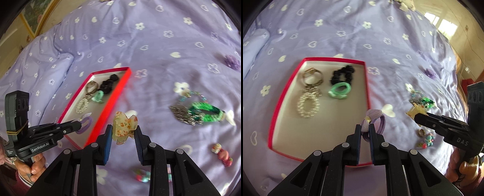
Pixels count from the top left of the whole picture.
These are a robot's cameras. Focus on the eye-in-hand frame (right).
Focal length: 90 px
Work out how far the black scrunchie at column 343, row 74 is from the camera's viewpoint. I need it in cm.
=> around 25.4 cm
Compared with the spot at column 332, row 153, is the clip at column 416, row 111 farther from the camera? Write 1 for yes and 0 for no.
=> 1
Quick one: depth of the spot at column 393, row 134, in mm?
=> around 193 mm
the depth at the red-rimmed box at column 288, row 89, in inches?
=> around 7.1 in
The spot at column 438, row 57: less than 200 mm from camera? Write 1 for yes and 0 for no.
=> 0
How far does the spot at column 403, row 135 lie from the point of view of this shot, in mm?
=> around 195 mm
